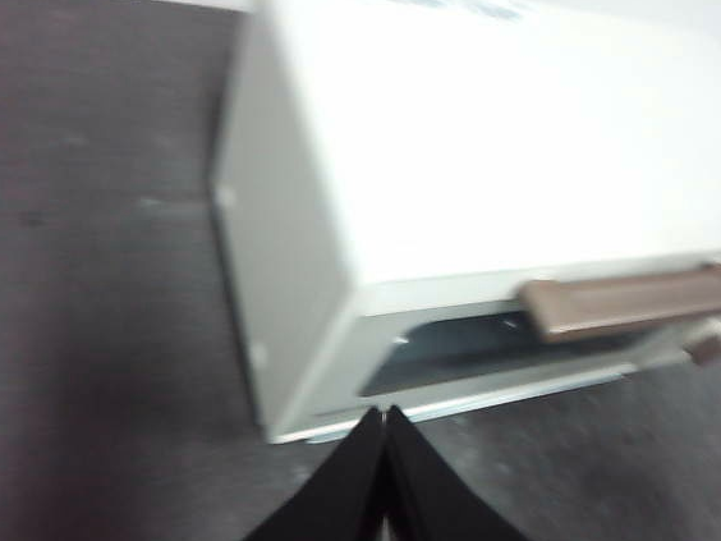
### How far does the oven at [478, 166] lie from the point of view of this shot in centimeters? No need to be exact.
26

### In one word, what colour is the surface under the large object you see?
Grey

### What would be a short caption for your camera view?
White box-shaped appliance with a handle

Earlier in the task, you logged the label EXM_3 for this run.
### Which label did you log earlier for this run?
EXM_3

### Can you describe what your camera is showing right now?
A white, box-shaped object with a dark window and a brownish handle on its front sits on a dark grey surface, with a dark pointed gripper at the bottom of the view.

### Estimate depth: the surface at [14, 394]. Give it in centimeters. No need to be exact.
35

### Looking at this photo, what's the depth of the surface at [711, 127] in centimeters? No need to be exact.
35

